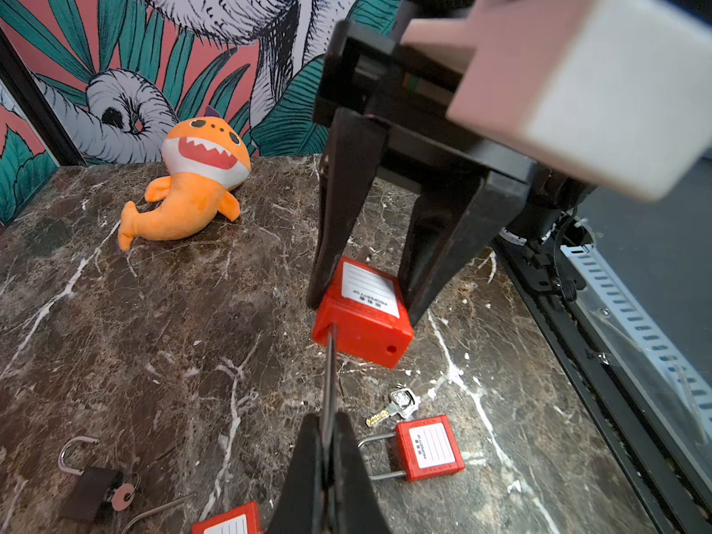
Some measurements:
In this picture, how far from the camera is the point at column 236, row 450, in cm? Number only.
25.9
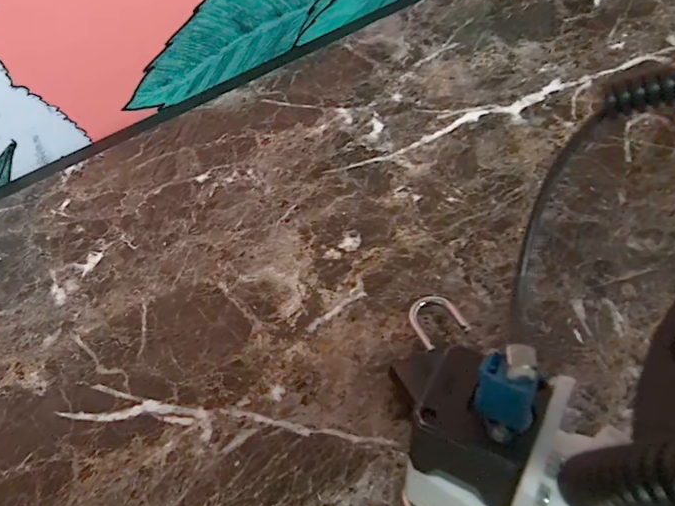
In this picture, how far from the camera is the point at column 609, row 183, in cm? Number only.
46.6
